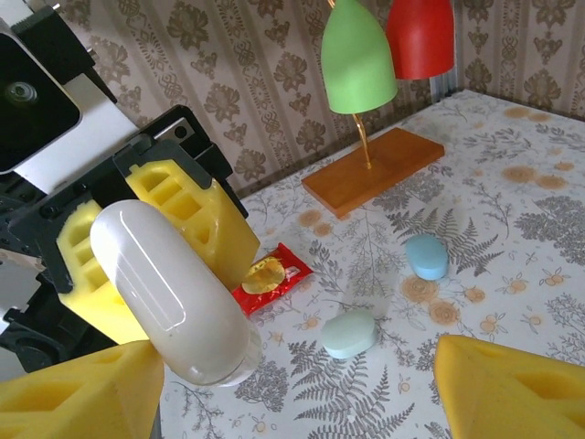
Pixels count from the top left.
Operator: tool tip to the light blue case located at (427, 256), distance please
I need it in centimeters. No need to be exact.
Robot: The gap is 34 cm.
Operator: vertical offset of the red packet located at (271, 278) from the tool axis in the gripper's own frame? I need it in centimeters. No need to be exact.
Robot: You'd move 20 cm down.
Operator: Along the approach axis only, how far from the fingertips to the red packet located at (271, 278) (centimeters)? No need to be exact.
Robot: Approximately 32 cm.
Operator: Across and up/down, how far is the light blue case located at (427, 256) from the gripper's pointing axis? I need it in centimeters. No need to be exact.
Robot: Move 15 cm right and 14 cm down.
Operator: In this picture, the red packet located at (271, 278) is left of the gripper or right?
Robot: Left.
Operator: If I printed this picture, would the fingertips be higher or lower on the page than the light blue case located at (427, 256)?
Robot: The fingertips are lower in the picture.
